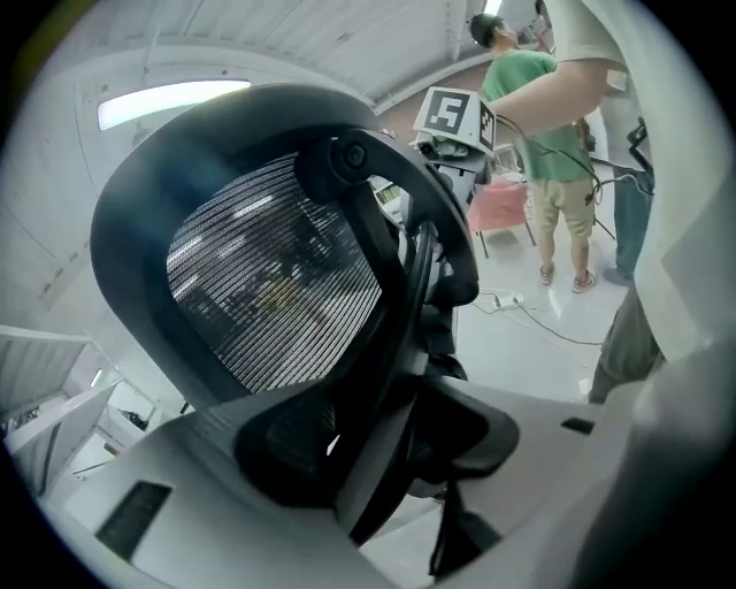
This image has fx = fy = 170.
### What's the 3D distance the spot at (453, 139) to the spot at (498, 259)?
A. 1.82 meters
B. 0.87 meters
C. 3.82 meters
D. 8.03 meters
A

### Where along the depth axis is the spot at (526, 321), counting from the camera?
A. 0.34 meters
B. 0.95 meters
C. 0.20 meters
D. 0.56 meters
B

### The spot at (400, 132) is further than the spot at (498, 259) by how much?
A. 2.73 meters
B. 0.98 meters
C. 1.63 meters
C

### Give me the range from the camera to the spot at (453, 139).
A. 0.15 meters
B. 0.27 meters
A

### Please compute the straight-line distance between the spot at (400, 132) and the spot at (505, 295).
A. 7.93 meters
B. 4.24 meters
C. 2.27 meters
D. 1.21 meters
B

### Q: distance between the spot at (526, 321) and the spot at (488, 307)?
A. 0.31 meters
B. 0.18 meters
A

